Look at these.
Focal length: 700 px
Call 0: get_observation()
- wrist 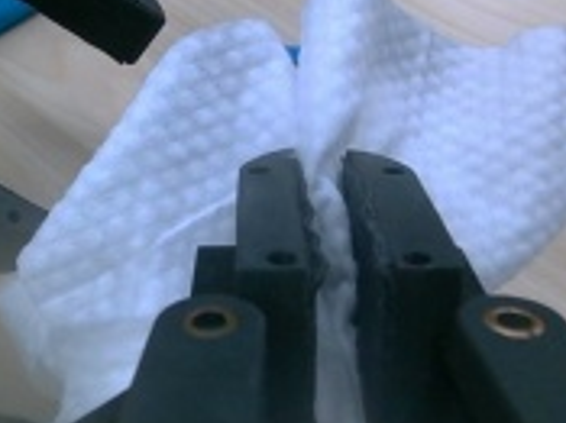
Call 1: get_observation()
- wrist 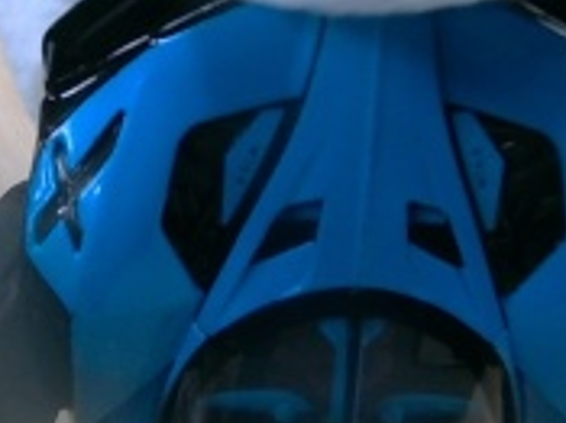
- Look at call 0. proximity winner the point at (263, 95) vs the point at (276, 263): the point at (276, 263)
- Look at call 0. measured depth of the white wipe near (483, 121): 0.105 meters
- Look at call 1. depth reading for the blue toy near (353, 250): 0.065 meters
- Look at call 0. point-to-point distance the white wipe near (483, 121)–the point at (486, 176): 0.009 meters
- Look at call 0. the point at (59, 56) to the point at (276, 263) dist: 0.236 meters
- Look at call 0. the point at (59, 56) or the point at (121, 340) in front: the point at (121, 340)
